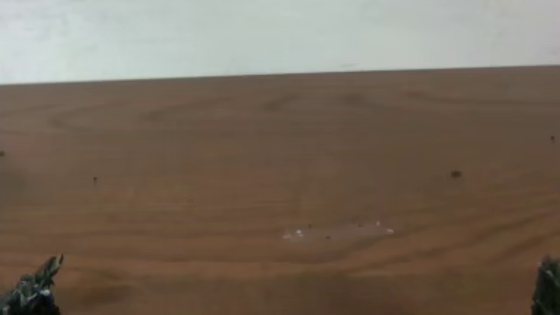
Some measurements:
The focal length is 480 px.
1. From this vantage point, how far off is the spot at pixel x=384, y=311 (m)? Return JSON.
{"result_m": 0.288}
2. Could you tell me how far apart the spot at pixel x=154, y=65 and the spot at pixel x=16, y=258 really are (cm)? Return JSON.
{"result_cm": 30.9}
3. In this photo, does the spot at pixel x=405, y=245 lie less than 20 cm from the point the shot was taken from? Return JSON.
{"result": false}
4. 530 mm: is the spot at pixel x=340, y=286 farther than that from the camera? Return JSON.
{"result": false}
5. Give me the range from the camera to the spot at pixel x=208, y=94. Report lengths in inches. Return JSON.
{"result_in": 22.0}
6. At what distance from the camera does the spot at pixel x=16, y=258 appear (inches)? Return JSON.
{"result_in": 13.6}
